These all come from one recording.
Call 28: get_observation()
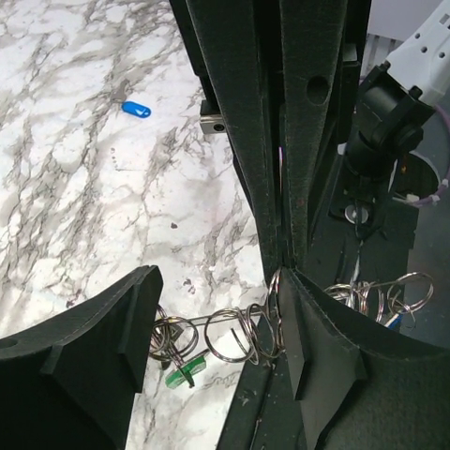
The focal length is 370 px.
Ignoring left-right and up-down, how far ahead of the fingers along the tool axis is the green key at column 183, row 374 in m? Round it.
Roughly 0.05 m.

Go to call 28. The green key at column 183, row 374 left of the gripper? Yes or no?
yes

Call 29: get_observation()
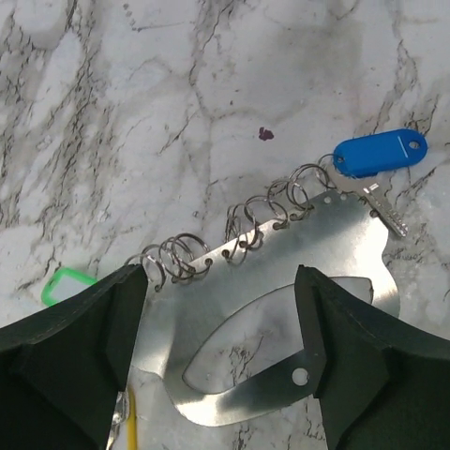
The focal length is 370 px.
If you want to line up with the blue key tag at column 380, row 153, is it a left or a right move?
Pretty sure it's right.

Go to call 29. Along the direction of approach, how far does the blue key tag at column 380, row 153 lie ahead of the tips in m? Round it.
Something like 0.07 m.

